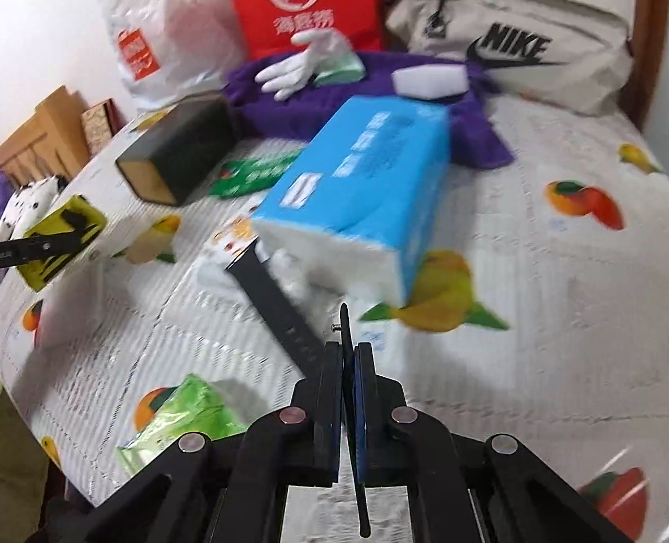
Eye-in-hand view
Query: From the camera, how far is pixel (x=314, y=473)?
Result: 64 mm.
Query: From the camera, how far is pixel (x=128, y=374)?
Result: 186 mm.
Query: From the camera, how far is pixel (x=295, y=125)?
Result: 300 mm.
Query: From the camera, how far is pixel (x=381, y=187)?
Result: 167 mm.
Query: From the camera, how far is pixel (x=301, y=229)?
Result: 164 mm.
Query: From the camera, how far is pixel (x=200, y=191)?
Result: 298 mm.
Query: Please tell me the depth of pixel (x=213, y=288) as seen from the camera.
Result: 211 mm.
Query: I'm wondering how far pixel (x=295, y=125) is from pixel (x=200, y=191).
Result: 117 mm.
